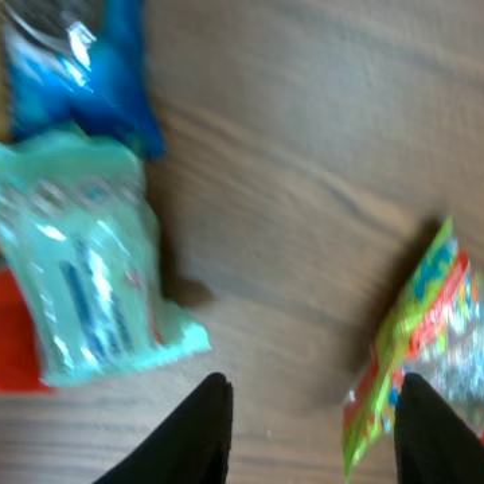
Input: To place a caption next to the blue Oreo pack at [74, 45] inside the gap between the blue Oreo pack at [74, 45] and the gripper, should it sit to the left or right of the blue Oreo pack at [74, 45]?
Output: right
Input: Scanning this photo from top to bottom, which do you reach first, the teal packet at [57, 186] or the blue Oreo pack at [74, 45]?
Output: the blue Oreo pack
